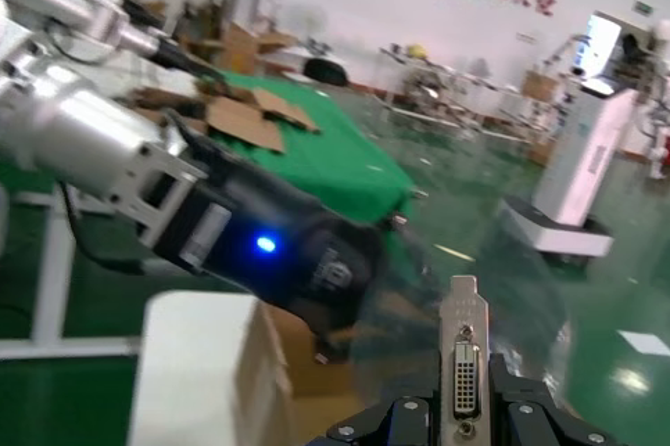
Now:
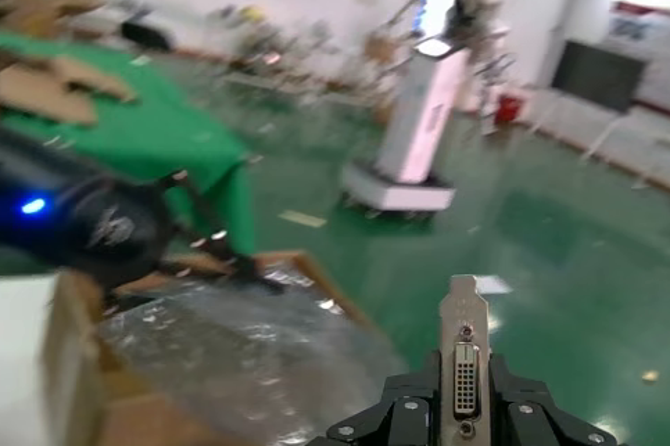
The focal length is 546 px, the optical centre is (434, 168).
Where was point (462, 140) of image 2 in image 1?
[626, 184]
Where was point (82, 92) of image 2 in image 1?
[274, 121]
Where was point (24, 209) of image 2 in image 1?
[257, 248]
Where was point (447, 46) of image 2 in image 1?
[616, 85]
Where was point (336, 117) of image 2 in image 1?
[490, 152]
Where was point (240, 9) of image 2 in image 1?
[406, 47]
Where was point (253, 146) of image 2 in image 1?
[413, 177]
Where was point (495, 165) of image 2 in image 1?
[657, 212]
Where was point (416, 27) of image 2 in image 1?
[577, 65]
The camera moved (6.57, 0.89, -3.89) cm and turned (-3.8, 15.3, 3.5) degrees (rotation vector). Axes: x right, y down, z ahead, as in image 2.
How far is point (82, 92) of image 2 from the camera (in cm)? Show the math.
Match in image 1: (274, 121)
Lens distortion: small
With the camera's turn undone = (274, 121) rotated by (3.8, -15.3, -3.5) degrees = (91, 92)
Shift in x = 91 − 82 = 9 px, too small to triangulate
Estimated depth ≈ 165.0 cm
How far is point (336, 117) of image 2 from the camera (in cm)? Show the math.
Match in image 1: (490, 152)
Lens distortion: small
With the camera's turn undone = (490, 152) rotated by (3.8, -15.3, -3.5) degrees = (341, 116)
Shift in x = 341 − 336 = 5 px, too small to triangulate
Estimated depth ≈ 607.8 cm
